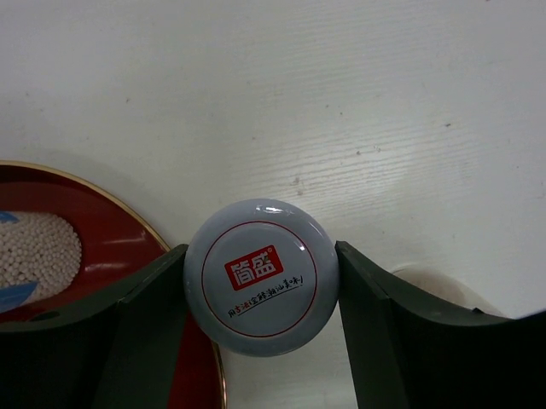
Question: Along the viewing direction, how far away is the point at [239, 241]? Reply in plain English.
Answer: Roughly 12.3 centimeters from the viewpoint.

Question: What's the spatial distance between the point at [288, 302] and the point at [436, 88]? Reply in plain English.
Answer: It's about 18.3 centimeters.

Question: What's the depth of the point at [436, 88] in this frame? Reply in plain English.
Answer: Close to 22.1 centimeters.

Question: Is the distance from the camera to the point at [0, 170] smaller than the distance from the camera to the point at [288, 302]?
Answer: Nope.

Question: need distance the point at [145, 378] to the point at [388, 108]
Reply in plain English.
Answer: That's roughly 20.6 centimeters.

Question: Of the point at [356, 222] and the point at [145, 378], which is a longer way from the camera? Reply in plain English.
Answer: The more distant is the point at [356, 222].

Question: Not the pixel distance, the real one: how far is the point at [239, 241] from the point at [356, 222]? Reply in plain English.
Answer: Around 11.8 centimeters, point to point.

Question: What's the distance from my viewpoint to the point at [388, 108]? Reply in plain English.
Answer: Approximately 22.3 centimeters.

